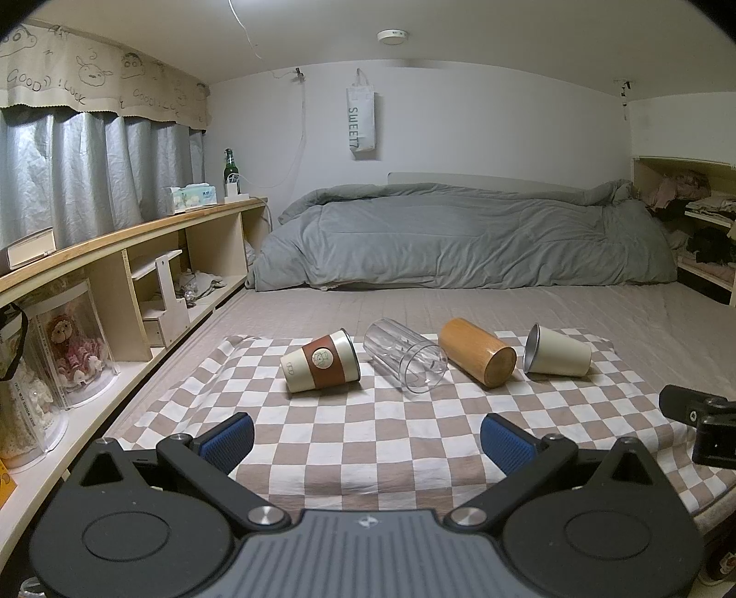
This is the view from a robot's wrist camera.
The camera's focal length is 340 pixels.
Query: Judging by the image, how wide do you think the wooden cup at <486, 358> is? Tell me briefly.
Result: About 6.9 centimeters.
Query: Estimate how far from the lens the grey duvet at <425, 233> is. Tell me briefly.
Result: The camera is 120.6 centimeters from the grey duvet at <425, 233>.
